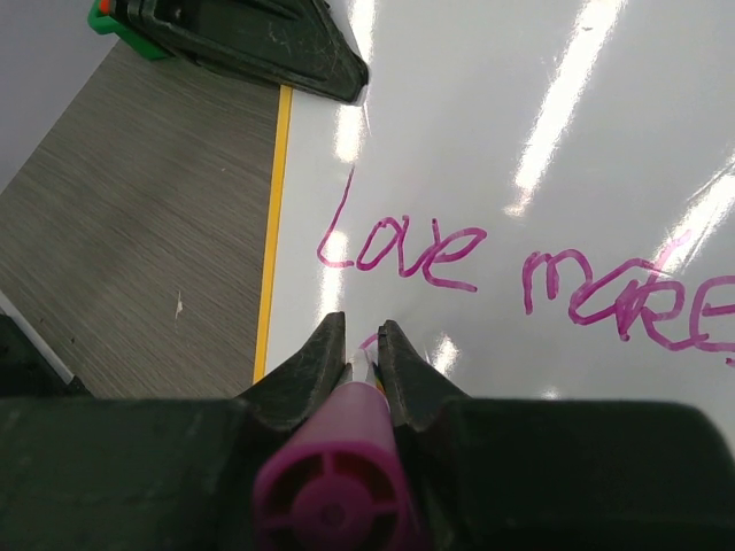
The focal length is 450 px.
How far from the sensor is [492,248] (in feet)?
0.526

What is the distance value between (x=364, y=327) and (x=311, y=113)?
3.54 inches

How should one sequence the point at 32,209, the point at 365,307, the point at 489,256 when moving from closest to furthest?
the point at 489,256, the point at 365,307, the point at 32,209

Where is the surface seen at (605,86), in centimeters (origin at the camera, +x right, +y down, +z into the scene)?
(7.6, -6.1, 14.3)

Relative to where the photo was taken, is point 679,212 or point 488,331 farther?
point 488,331

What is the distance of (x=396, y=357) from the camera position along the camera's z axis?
107 millimetres

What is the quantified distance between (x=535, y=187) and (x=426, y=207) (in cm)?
3.8

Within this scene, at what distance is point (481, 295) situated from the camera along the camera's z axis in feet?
0.534

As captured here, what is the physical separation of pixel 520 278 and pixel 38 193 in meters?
0.523

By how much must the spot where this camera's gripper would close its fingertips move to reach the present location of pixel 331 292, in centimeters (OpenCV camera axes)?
(-1.4, -1.1, 4.5)

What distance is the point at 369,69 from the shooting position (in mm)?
170

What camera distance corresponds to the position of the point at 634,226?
141mm

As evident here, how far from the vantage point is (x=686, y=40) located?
0.132m

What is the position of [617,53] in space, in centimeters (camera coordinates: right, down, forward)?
(7.9, -7.0, 14.1)

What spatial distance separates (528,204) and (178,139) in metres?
0.374

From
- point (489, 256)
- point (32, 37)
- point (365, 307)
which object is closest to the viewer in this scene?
point (489, 256)

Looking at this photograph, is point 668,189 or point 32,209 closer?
point 668,189

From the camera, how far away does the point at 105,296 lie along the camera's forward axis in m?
0.392

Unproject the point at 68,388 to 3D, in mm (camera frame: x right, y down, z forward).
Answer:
(-251, 95, 371)

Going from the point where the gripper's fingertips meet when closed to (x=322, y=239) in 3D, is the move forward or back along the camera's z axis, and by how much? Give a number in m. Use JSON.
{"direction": "forward", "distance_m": 0.041}

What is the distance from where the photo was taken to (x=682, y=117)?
0.134 metres

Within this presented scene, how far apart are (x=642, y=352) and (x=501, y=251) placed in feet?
0.179

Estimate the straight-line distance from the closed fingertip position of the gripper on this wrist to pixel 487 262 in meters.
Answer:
0.052

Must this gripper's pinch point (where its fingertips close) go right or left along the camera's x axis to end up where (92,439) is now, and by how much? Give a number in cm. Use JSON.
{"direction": "left", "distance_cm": 1.8}

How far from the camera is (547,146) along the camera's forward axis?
15.2cm

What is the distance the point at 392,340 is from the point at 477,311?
0.178 ft
